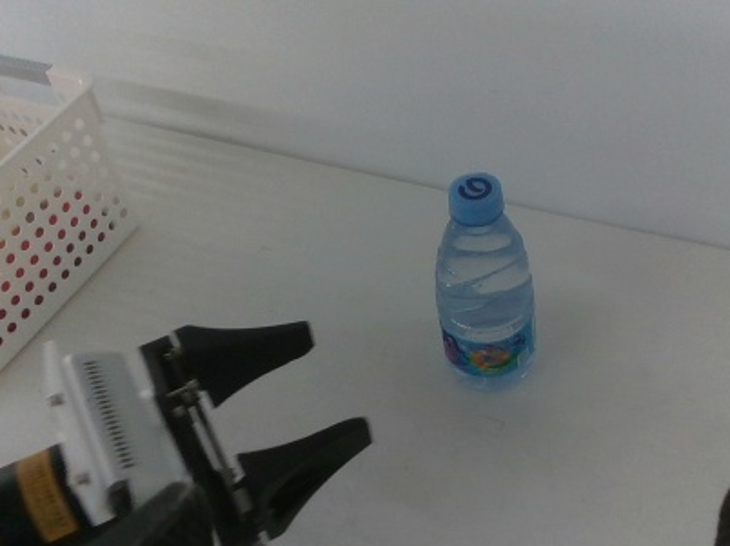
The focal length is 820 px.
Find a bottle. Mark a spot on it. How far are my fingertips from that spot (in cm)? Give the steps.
Where the fingertips would meet: at (463, 543), depth ≈ 11.9 cm
Bottle: at (483, 291), depth ≈ 50.7 cm
Ahead = object depth - fingertip depth = 50.7 - 11.9 = 38.8 cm
Right of the fingertips ≈ 3.4 cm
Down from the fingertips ≈ -5.3 cm
Straight-line distance = √(ahead² + right² + down²) = √(38.8² + 3.4² + (-5.3)²) = 39.3 cm
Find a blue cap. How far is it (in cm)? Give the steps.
Location: (476, 189)
Edges: (449, 199), (502, 199)
Apparent span = 502 - 449 = 53 px
Real span ≈ 3.0 cm
Depth = focal length × real span / apparent span = 820 × 3.0 / 53 = 46.4 cm
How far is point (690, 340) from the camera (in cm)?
60.7
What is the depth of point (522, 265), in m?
0.508
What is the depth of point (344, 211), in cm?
73.7
